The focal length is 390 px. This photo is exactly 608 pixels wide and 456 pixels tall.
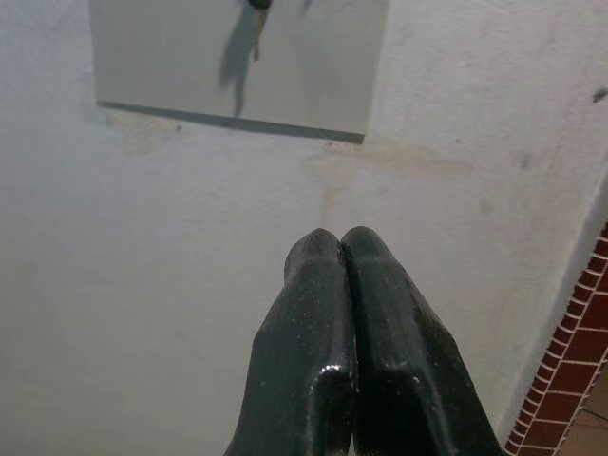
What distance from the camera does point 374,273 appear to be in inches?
2.86

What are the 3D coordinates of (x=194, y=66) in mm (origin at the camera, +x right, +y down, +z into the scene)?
(-120, -172, 425)

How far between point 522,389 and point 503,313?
0.407 ft

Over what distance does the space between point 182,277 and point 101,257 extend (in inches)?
4.50

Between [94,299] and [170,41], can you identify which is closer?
[170,41]

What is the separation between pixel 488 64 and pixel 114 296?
1.805ft

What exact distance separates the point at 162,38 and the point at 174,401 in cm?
51.1

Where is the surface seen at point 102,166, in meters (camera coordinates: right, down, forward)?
(-0.249, -0.069, 0.478)

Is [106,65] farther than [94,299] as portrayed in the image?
No

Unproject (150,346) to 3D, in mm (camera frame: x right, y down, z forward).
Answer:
(-224, 182, 565)

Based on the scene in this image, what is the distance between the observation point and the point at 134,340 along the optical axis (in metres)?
0.563

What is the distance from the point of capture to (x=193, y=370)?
0.572m

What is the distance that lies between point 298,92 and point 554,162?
11.62 inches

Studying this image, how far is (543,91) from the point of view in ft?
1.334

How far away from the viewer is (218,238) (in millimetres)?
497

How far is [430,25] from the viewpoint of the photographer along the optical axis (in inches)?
15.53

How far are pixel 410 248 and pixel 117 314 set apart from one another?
41.8 centimetres

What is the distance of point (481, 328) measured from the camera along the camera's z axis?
50.6 centimetres

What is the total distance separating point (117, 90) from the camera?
444mm

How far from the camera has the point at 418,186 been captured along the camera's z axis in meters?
0.451

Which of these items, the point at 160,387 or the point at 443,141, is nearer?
the point at 443,141
